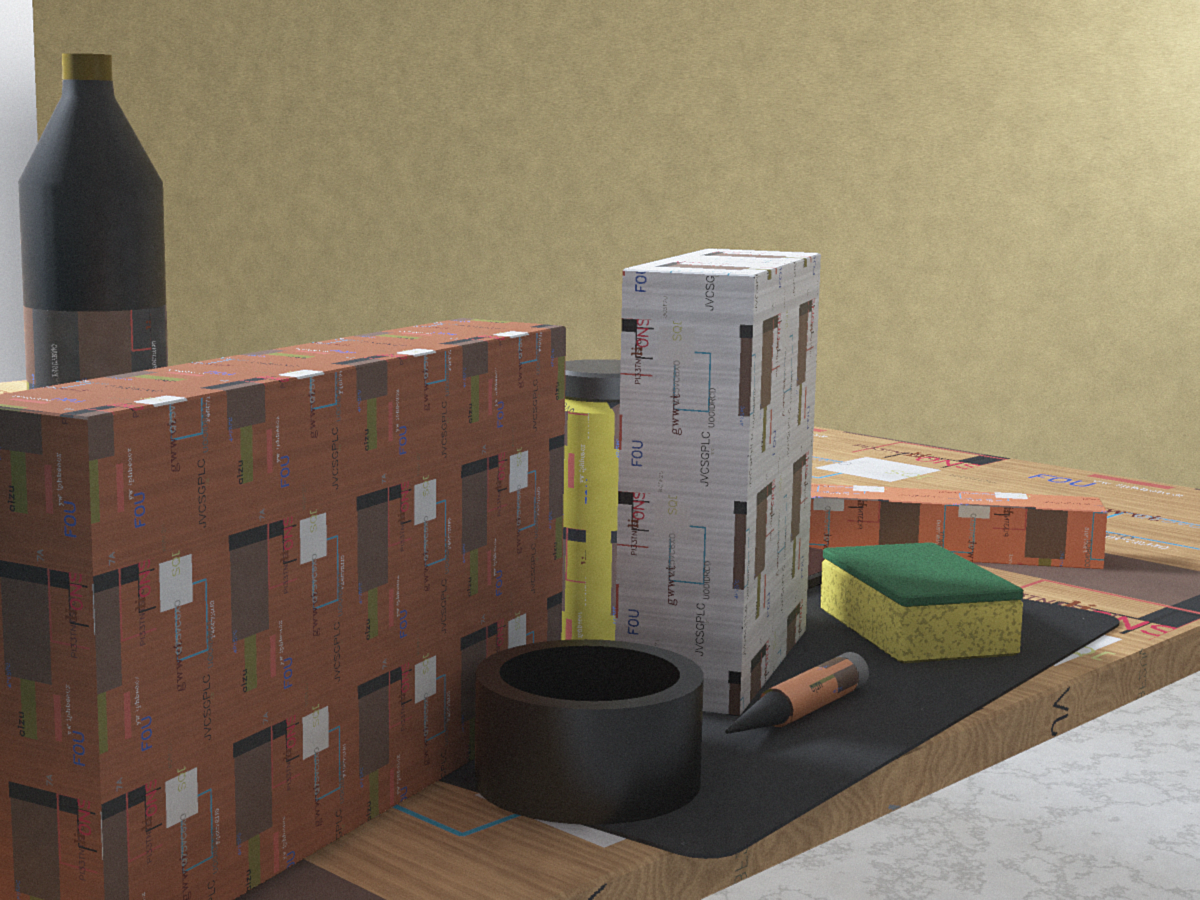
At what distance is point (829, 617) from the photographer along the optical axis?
3.293 feet

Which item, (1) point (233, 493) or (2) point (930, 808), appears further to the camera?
(2) point (930, 808)

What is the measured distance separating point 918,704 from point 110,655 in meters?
0.43

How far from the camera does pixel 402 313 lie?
537.7 centimetres

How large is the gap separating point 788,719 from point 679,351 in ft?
0.58

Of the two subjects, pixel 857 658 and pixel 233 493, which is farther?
pixel 857 658

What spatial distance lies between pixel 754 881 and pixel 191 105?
4.08m

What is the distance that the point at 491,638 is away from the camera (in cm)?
77.1

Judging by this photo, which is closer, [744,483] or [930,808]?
[744,483]

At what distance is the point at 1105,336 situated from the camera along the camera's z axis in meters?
4.19

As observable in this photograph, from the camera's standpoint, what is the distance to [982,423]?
4396 mm

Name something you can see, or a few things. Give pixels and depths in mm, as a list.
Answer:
- box (717, 461): 814 mm

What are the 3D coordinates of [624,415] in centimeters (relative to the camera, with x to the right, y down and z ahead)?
(1.1, -1.6, 82.4)

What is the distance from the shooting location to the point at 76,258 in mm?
1077

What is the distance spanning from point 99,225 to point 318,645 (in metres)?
0.51

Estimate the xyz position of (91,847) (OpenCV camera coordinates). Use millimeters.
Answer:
(-163, 128, 566)

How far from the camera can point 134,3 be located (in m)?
5.82

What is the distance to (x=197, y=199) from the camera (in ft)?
18.99
